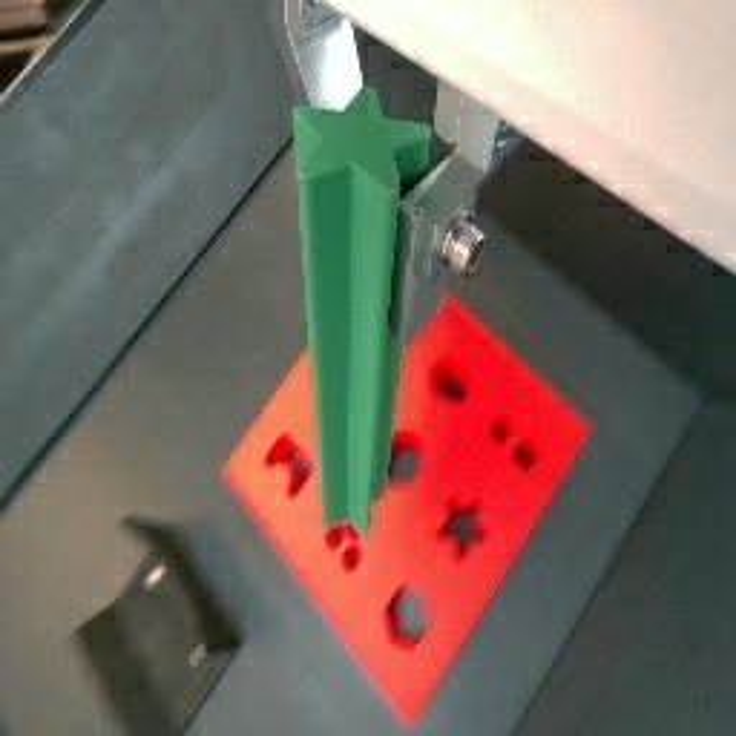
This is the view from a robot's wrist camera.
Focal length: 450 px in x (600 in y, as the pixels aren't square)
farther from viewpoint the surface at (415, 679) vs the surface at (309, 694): the surface at (309, 694)
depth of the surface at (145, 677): 16.5 inches
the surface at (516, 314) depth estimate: 18.0 inches
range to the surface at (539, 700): 14.3 inches
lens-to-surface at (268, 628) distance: 16.6 inches
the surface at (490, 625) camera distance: 15.3 inches
